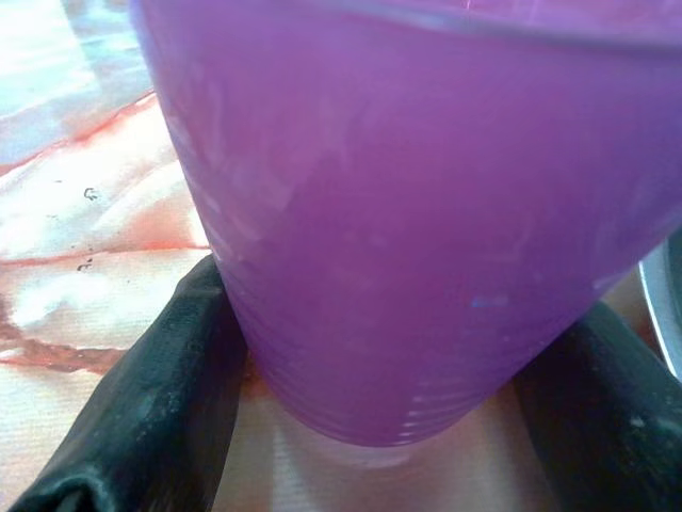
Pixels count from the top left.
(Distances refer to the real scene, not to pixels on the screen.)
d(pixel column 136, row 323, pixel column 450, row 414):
0.077 metres
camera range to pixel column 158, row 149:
0.163 metres
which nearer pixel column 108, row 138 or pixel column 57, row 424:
pixel column 57, row 424
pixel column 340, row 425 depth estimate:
0.079 metres
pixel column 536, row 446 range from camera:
0.075 metres
